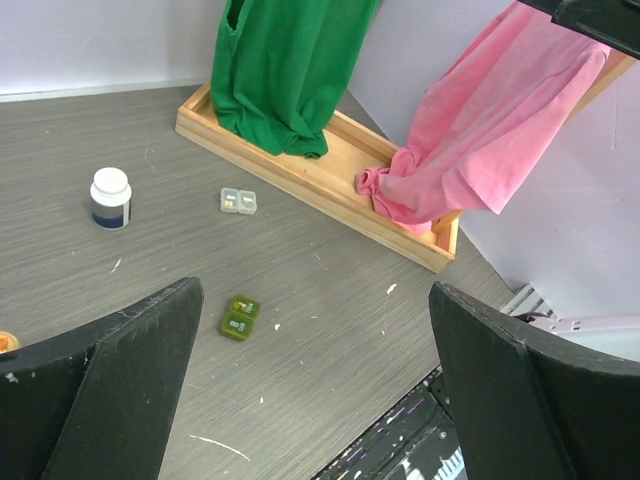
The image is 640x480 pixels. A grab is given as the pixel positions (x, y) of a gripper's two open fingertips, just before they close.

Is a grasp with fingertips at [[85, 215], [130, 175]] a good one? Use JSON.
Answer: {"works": true}

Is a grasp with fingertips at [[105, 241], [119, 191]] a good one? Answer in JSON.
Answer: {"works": false, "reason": "finger_hits_object"}

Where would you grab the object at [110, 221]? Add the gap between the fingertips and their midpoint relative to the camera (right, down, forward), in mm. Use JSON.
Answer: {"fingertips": [[82, 195], [139, 196]], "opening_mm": 68, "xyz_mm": [-281, -62, 525]}

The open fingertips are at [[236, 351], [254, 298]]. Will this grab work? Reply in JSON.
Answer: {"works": true}

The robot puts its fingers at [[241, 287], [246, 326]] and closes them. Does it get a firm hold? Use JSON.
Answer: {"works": false, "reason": "finger_hits_object"}

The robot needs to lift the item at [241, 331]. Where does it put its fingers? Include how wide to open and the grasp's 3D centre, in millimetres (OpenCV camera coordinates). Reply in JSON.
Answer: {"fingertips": [[218, 312], [258, 329]], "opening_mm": 62, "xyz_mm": [-117, 113, 560]}

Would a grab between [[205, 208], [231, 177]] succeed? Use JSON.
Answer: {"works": false, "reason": "slips"}

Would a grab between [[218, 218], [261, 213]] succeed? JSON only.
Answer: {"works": false, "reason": "slips"}

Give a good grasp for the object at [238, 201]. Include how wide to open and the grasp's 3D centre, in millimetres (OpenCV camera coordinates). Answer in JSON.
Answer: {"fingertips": [[209, 199], [260, 201]], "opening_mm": 87, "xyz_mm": [-144, -70, 669]}

